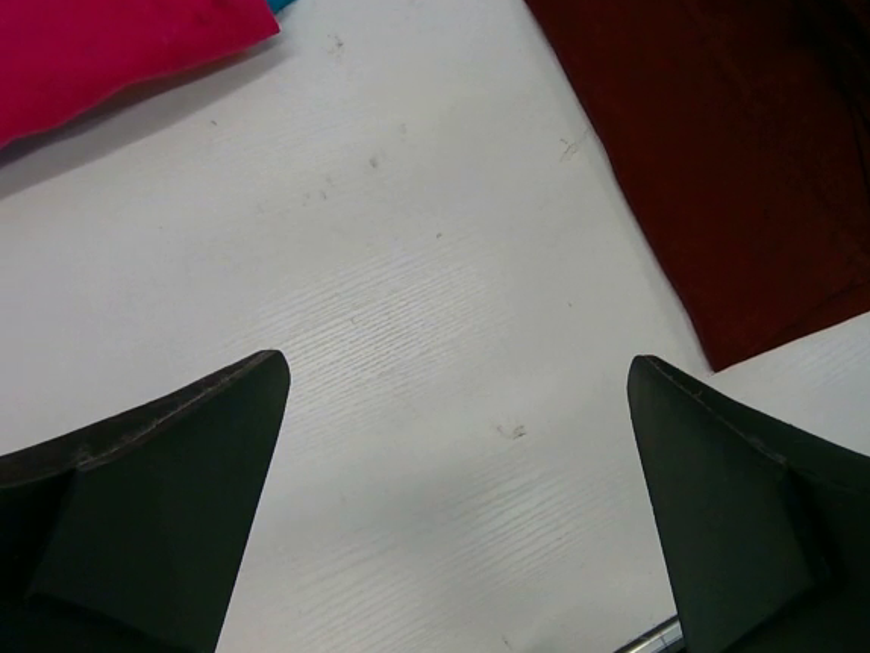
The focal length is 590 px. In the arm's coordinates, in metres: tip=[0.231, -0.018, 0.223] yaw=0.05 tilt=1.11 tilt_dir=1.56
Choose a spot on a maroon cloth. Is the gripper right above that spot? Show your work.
Maroon cloth: pixel (725, 70)
Going straight down, the gripper lands at: (426, 406)
Gap right in the image ≈ 0.203 m
Gap up in the image ≈ 0.232 m
Image right, in the arm's axes = (cos(yaw), sin(yaw)) = (cos(0.05), sin(0.05)) = (0.999, 0.050)
Image up, in the arm's axes = (-sin(yaw), cos(yaw)) = (-0.050, 0.999)
Move = gap right × image right + gap up × image up = 0.203 × (0.999, 0.050) + 0.232 × (-0.050, 0.999) = (0.191, 0.242) m
New position = tip + move = (0.231, -0.018) + (0.191, 0.242) = (0.422, 0.224) m
Distance to move = √(0.191² + 0.242²) = 0.308 m
Lined up (within 0.02 m)? 0.308 ≥ 0.02, so no
